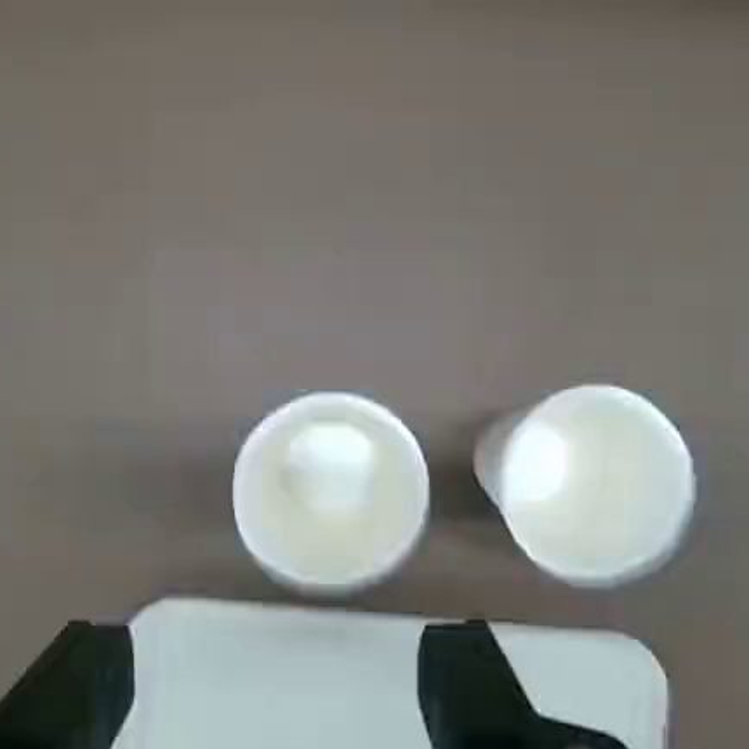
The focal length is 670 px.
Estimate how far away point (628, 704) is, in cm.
37.9
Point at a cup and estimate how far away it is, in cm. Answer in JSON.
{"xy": [586, 473], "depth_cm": 35.1}
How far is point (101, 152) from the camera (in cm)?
37.7
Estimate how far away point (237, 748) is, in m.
0.38
